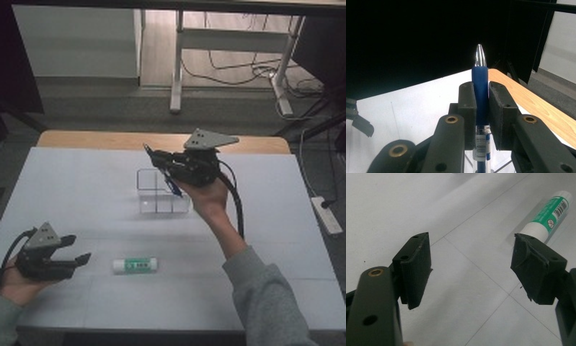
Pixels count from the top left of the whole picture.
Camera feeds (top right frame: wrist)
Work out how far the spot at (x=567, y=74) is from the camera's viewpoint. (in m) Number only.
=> 1.468
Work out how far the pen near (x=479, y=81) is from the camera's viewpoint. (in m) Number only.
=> 0.095
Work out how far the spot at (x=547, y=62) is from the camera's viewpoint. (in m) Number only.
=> 1.613
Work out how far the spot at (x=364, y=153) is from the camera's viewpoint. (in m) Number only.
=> 0.306
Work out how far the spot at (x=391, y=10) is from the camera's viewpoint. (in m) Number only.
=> 0.807
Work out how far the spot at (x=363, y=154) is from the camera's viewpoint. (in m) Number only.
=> 0.303
